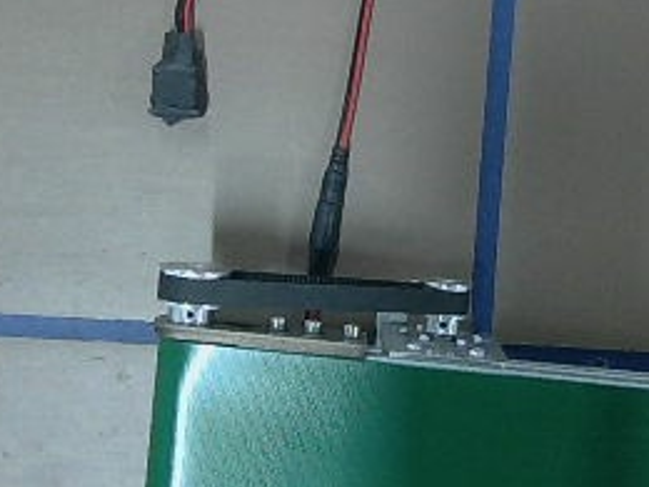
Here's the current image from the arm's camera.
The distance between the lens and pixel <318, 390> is 44 cm.
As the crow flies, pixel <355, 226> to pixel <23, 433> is 17 cm.
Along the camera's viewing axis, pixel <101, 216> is 51 cm out.
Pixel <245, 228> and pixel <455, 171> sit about 10 cm from each other.
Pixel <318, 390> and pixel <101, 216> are 14 cm apart.
